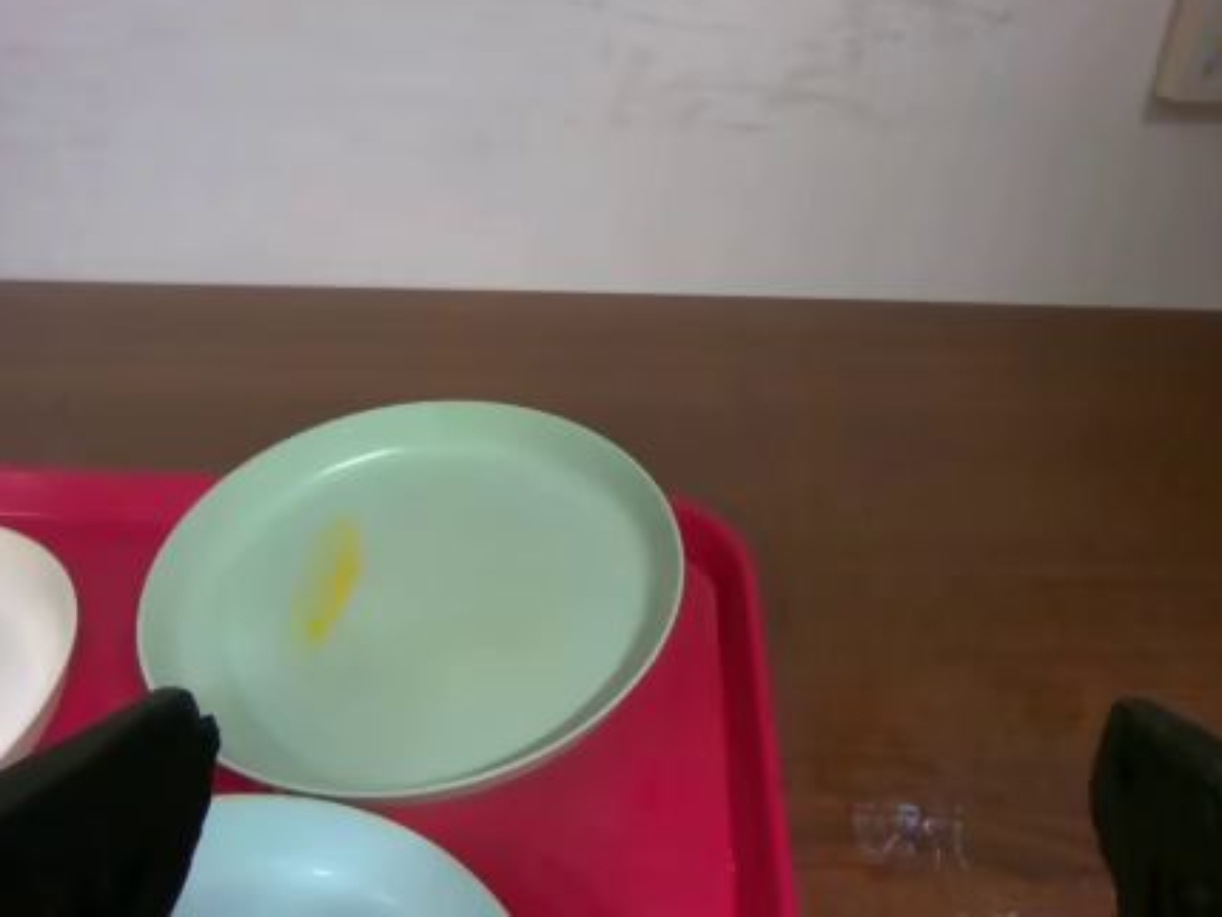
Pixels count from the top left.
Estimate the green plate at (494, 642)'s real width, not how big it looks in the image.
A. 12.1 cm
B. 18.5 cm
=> B
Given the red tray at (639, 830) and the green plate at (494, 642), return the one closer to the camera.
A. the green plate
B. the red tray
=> B
